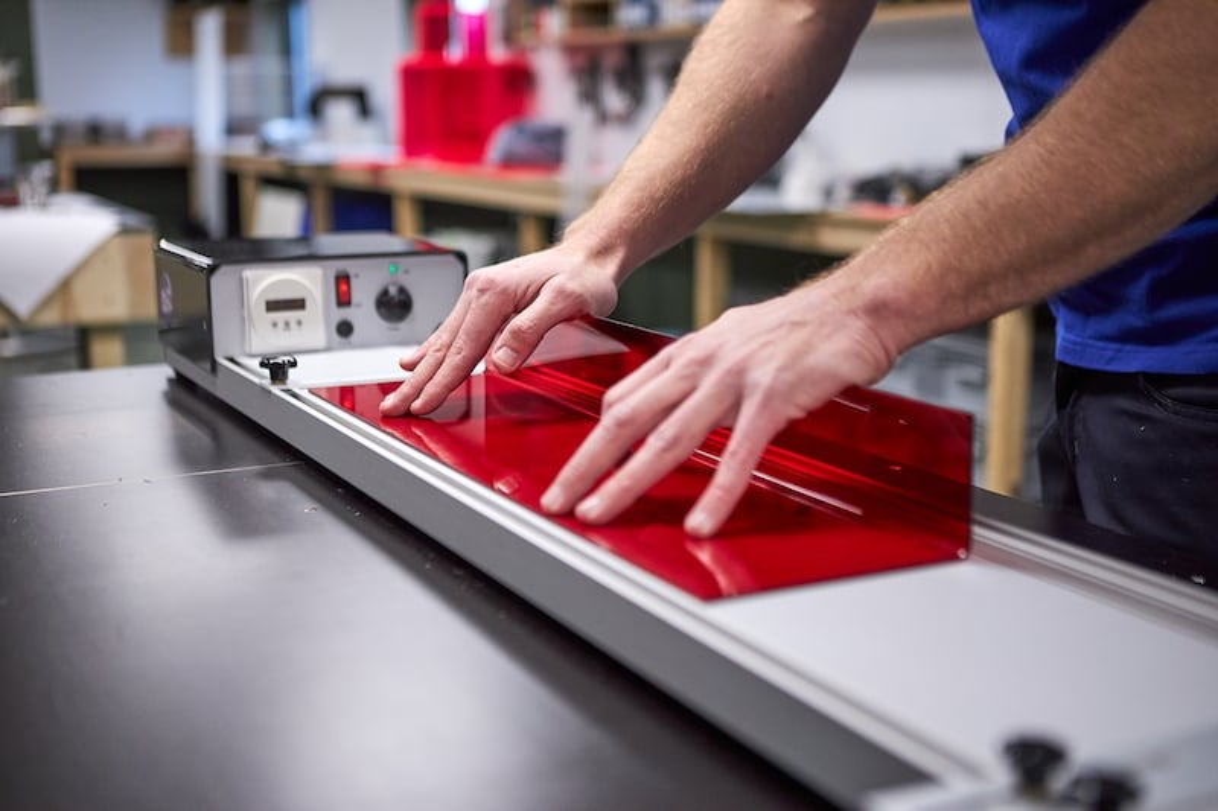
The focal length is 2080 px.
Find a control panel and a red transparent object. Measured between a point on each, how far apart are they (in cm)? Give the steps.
Control panel: pixel (332, 303), depth ~ 154.0 cm
Red transparent object: pixel (789, 504), depth ~ 109.3 cm
Difference in the image plane ~ 32.6 cm
Depth difference = 154.0 - 109.3 = 44.7 cm
Straight-line distance = sqrt(difference in the image plane**2 + depth difference**2) = sqrt(32.6**2 + 44.7**2) = 55.3 cm
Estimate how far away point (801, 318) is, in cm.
106.0
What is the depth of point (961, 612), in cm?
94.3
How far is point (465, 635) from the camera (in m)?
1.030
